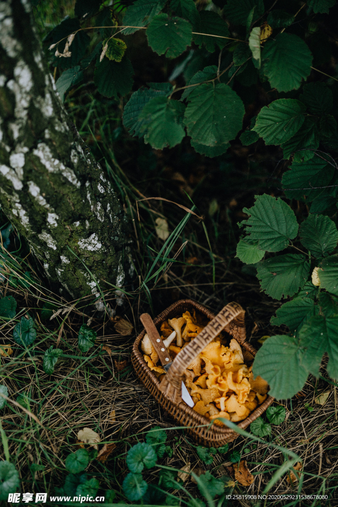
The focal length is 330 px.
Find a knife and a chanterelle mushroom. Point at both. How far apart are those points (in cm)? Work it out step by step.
Knife: pixel (162, 352), depth ~ 64.0 cm
Chanterelle mushroom: pixel (177, 329), depth ~ 69.7 cm
Difference across the image ~ 4.5 cm
Depth difference = 69.7 - 64.0 = 5.7 cm
Straight-line distance = sqrt(difference across the image**2 + depth difference**2) = sqrt(4.5**2 + 5.7**2) = 7.3 cm
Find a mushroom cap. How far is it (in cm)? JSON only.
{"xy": [215, 353], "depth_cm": 65.8}
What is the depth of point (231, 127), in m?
0.53
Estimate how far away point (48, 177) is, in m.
0.52
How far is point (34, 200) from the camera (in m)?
0.54
